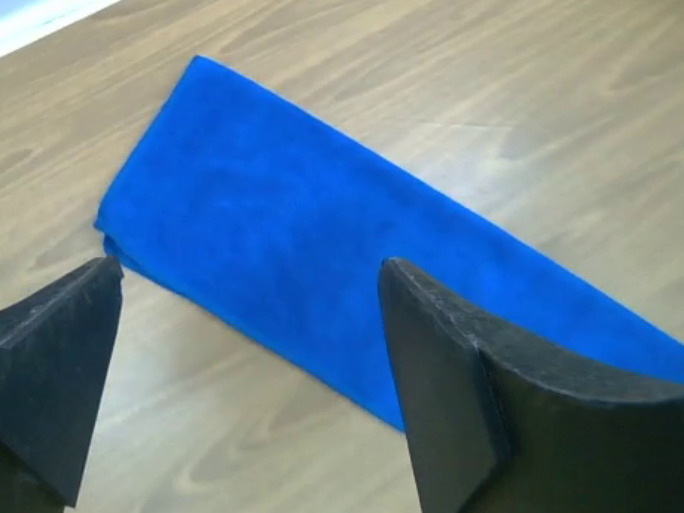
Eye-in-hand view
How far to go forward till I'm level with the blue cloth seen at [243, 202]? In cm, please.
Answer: 16.8 centimetres
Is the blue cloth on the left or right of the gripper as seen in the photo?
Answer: left
